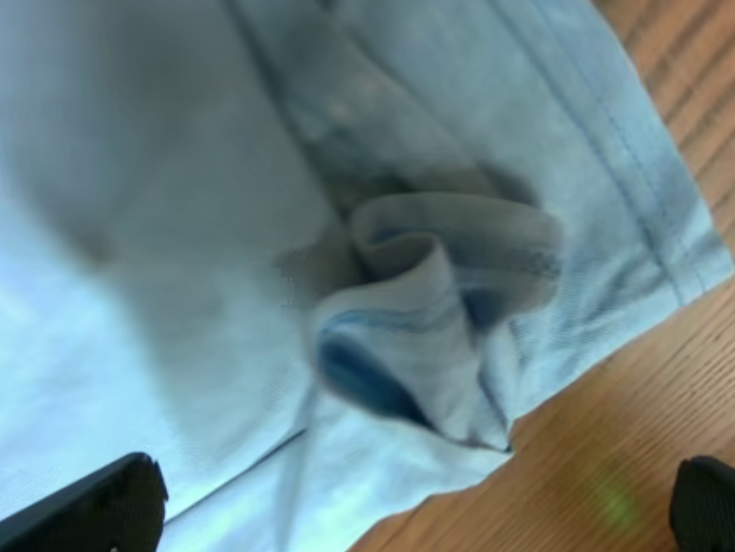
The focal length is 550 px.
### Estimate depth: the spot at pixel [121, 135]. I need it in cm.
12.2 centimeters.

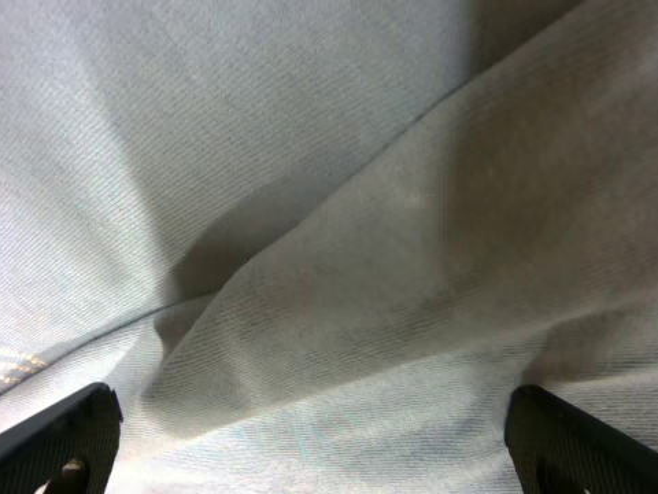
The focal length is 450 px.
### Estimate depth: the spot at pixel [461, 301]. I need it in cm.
8.2 centimeters.

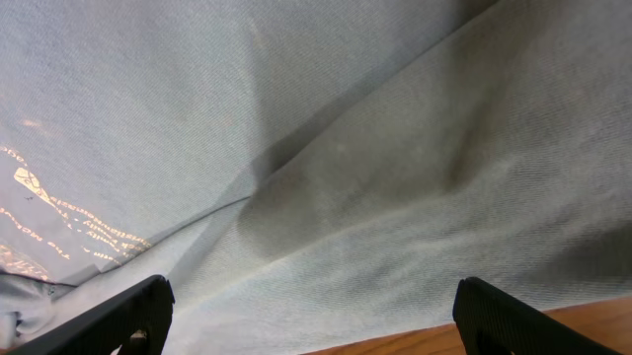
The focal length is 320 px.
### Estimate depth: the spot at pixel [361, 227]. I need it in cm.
13.5 centimeters.

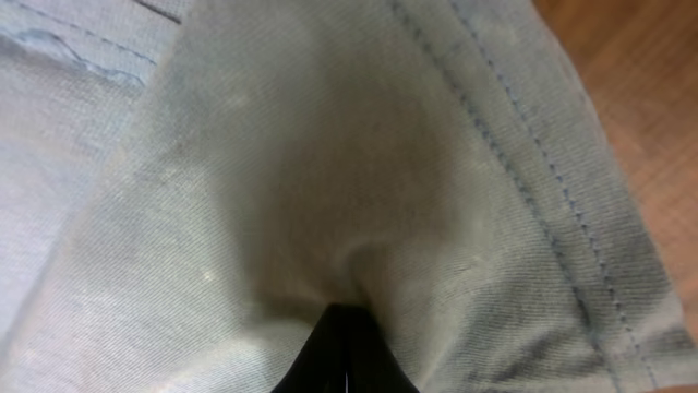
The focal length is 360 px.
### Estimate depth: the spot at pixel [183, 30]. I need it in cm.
6.7 centimeters.

